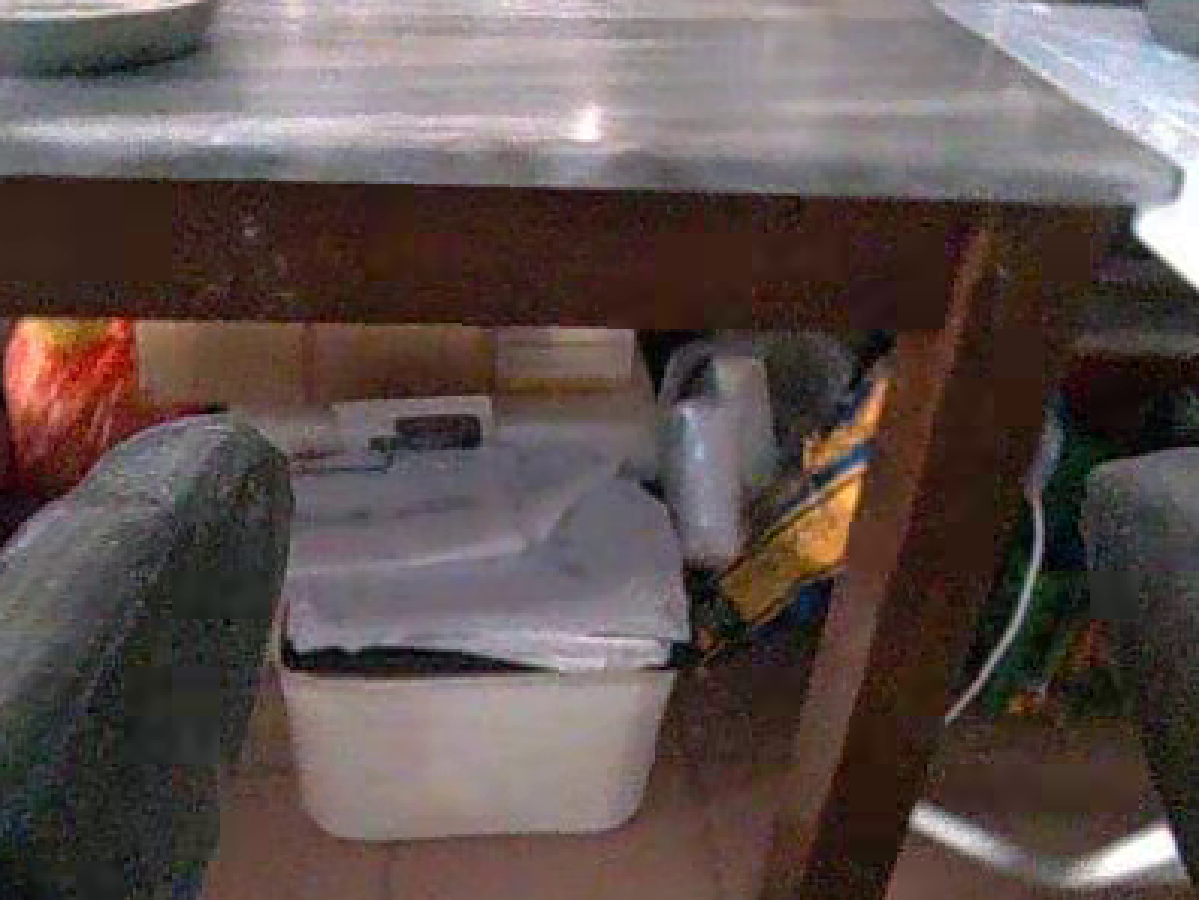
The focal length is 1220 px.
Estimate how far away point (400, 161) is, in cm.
45.1
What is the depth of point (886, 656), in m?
0.658
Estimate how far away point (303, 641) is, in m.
0.888
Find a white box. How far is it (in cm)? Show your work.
Location: (514, 750)
Edges: (293, 753), (653, 756)
Span in pixels = √((653 - 293)² + (756 - 753)²) = 360 px
Actual span ≈ 29.1 cm
Depth = focal length × actual span / span in pixels = 1220 × 29.1 / 360 = 98.6 cm
